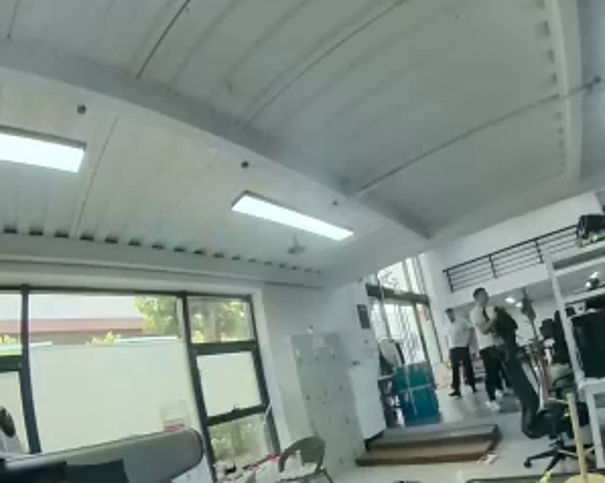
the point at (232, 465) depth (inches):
111.3
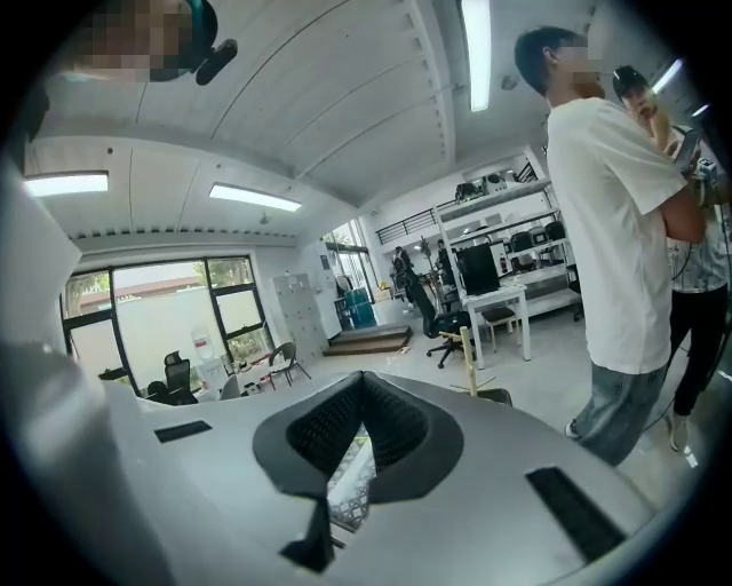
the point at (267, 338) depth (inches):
124.5
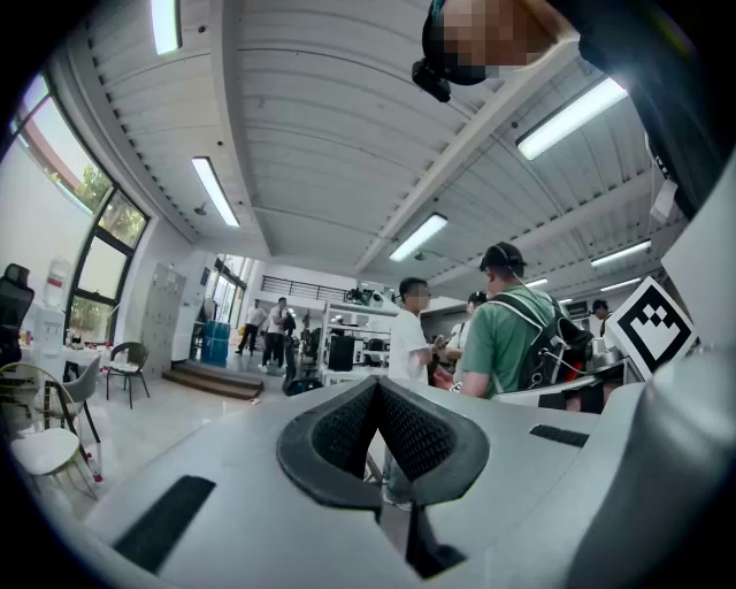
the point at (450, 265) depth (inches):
135.8
